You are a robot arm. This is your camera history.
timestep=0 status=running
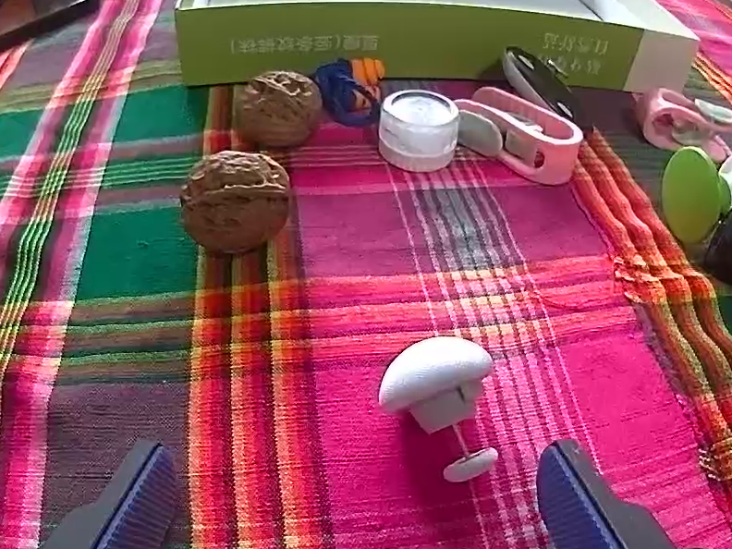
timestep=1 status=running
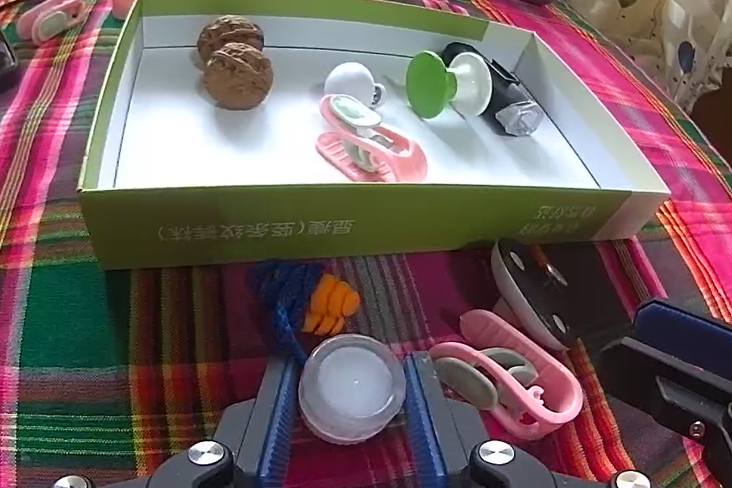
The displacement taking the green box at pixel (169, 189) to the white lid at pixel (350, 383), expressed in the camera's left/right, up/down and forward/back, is 47 millimeters to the right, 50 millimeters down and 0 millimeters forward.
